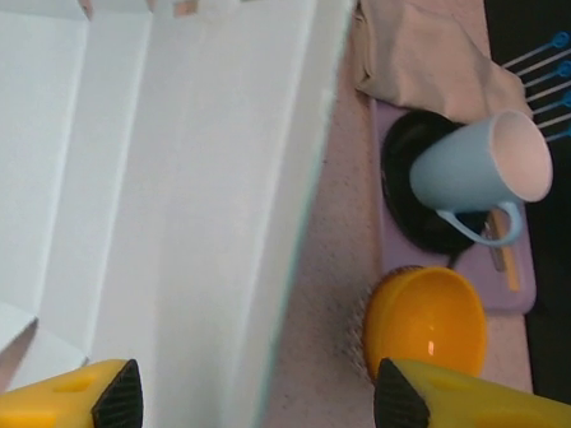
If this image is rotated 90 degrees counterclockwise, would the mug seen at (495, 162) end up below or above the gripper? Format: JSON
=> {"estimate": "above"}
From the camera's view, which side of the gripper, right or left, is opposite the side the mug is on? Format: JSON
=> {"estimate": "left"}
